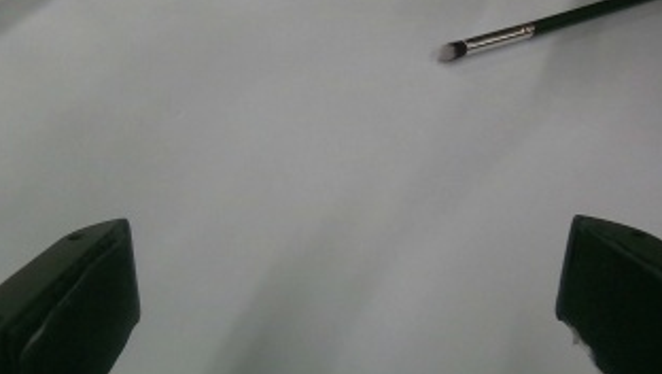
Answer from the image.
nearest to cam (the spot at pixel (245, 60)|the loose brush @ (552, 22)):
spot at pixel (245, 60)
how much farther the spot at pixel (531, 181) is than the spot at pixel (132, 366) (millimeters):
58
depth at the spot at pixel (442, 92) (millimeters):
215
